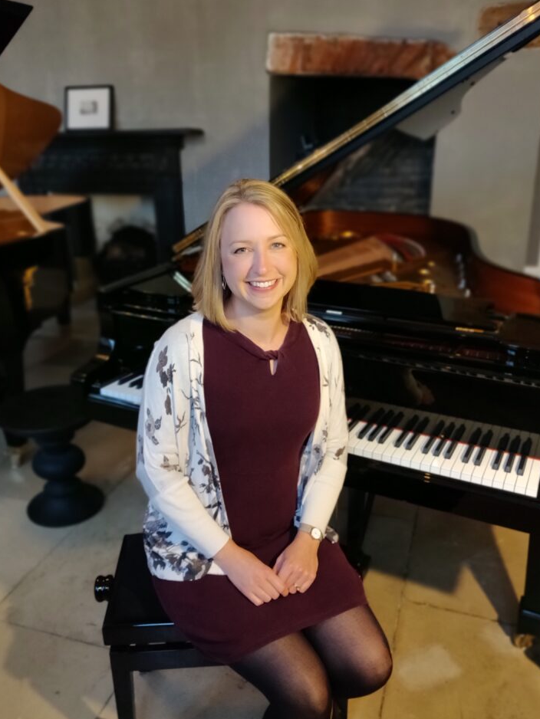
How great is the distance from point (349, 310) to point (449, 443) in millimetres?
470

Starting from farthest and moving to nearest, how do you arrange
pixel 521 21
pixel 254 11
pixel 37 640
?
pixel 254 11
pixel 37 640
pixel 521 21

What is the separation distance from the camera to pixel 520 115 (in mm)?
4217

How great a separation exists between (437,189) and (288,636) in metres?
3.94

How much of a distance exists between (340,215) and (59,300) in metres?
1.57

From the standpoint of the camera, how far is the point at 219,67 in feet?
9.63

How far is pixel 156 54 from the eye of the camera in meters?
2.62

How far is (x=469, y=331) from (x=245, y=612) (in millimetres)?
921

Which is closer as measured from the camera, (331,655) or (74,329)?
(331,655)

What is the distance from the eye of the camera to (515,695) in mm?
1634

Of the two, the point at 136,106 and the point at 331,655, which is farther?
the point at 136,106

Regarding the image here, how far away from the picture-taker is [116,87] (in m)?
2.90

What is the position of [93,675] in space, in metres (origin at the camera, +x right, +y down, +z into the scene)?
(-0.49, 0.88, 1.70)

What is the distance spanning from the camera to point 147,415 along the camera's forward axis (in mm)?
1272

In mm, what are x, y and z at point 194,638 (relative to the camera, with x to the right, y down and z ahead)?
(-151, 557, 1215)

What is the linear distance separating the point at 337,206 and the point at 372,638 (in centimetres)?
431

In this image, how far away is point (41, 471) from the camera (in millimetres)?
2314

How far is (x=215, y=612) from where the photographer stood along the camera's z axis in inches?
48.0

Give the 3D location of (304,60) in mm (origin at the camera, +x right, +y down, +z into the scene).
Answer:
(193, -1695, 3471)

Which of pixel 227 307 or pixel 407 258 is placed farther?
pixel 407 258

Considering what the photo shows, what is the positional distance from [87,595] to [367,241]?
1.84 metres

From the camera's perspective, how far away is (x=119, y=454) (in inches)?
111

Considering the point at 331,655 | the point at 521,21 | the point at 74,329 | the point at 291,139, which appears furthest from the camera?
the point at 74,329
